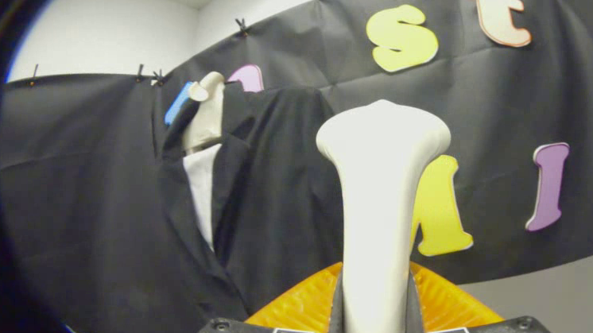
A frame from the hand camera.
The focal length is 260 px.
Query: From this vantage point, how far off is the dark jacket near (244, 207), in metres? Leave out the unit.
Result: 0.345
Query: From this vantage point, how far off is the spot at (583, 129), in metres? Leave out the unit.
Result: 0.342
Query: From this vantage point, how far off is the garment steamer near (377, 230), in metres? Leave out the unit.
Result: 0.116
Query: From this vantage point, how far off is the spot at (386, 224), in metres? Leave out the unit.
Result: 0.116
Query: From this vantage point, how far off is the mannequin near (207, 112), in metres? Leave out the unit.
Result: 0.427
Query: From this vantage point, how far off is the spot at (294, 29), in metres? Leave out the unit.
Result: 0.778
